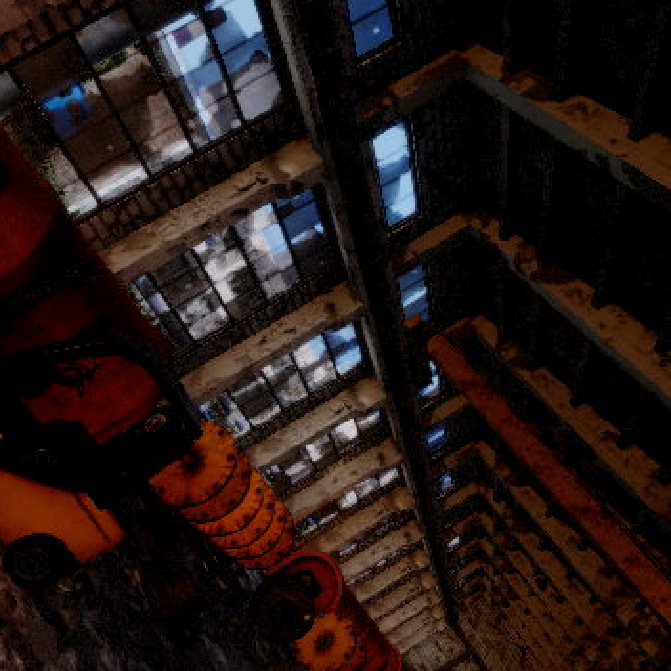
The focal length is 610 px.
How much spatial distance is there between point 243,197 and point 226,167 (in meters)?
0.81

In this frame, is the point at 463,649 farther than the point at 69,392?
Yes

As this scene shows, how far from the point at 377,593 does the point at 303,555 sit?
1477 cm

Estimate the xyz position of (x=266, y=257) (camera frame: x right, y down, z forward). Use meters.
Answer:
(-4.60, -4.92, 40.80)

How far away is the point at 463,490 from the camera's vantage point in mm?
30704

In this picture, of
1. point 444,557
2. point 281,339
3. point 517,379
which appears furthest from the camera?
point 444,557

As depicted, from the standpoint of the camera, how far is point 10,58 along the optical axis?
9.46m

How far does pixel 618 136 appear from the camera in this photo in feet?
35.9

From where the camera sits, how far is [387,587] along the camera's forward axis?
33.1 metres

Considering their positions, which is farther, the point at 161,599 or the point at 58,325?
the point at 161,599

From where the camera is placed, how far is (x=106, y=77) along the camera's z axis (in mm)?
38908

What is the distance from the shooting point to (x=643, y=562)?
13.9 meters

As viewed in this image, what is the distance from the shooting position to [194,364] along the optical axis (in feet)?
50.7

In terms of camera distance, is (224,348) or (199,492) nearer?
(199,492)

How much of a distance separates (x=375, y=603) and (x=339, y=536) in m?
13.5

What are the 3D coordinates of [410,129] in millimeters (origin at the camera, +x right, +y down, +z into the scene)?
(1628, -4512, 14353)

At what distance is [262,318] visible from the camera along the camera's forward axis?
15674mm

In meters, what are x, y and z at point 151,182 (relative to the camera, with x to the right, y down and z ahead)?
(-3.51, -2.84, 11.88)

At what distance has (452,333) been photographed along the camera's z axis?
2013cm

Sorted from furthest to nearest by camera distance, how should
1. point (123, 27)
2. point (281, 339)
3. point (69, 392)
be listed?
point (281, 339) > point (123, 27) > point (69, 392)

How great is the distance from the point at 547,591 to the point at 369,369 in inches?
769

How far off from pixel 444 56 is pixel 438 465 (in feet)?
59.0

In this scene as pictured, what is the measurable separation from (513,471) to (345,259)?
15.5 metres
